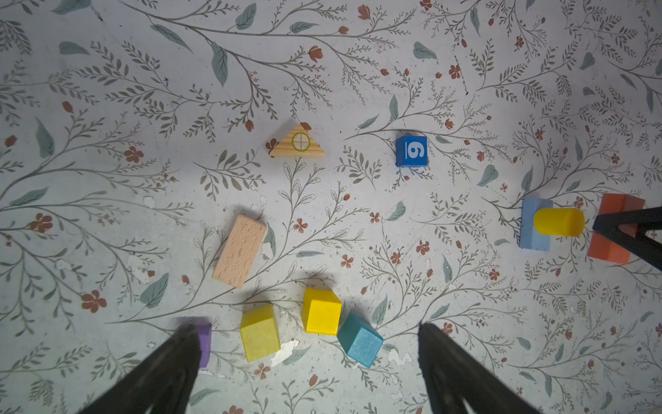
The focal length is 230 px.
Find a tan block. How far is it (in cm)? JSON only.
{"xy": [249, 230], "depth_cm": 22.0}
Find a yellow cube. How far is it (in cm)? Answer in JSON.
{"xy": [258, 329], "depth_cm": 20.6}
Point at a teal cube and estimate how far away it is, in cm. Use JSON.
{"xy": [359, 339], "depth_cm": 22.4}
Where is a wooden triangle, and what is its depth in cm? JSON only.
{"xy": [297, 145], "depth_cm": 22.9}
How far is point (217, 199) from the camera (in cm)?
22.9
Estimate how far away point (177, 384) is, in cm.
8.0
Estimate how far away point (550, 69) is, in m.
0.31
